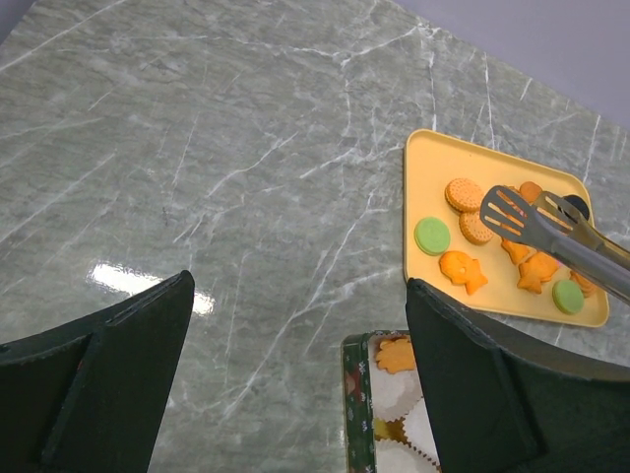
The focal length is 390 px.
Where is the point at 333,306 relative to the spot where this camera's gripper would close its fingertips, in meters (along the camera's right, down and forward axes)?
(0.026, 0.051, 0.243)

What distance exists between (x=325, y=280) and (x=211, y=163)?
0.168 metres

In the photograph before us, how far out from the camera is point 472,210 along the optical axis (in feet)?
1.533

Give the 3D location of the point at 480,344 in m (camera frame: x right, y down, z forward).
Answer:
(0.037, 0.023, 0.084)

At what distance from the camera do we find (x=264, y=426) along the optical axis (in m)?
0.338

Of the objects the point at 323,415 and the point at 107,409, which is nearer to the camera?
the point at 107,409

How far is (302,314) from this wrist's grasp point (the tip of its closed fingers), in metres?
0.237

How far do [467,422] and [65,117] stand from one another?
41.3 cm

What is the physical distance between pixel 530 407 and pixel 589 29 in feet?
2.225

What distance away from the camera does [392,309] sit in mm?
413

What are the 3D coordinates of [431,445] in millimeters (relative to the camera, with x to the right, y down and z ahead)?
(110, 193, 356)

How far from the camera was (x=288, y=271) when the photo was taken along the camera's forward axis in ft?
1.272

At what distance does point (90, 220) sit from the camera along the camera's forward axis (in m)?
0.340

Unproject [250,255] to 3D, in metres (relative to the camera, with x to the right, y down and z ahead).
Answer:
(-0.062, 0.016, 0.379)

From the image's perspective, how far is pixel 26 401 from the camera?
0.209ft

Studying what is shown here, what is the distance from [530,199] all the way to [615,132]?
11.73 inches

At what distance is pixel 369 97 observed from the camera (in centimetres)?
49.3

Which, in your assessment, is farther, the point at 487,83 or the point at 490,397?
the point at 487,83

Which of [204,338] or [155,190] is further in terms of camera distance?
[155,190]

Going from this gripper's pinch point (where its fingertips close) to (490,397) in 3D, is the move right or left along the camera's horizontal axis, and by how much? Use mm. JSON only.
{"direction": "right", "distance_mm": 43}

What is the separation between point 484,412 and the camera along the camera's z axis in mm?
82

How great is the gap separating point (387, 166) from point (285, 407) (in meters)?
0.293

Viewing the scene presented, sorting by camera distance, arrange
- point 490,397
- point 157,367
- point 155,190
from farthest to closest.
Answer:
point 155,190, point 157,367, point 490,397

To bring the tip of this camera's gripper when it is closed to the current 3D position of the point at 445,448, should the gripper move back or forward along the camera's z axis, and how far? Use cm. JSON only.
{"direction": "back", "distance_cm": 4.4}

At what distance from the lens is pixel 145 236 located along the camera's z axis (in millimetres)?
352

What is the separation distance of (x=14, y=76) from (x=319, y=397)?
1.358 feet

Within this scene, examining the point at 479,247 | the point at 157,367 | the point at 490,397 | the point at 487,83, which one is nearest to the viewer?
the point at 490,397
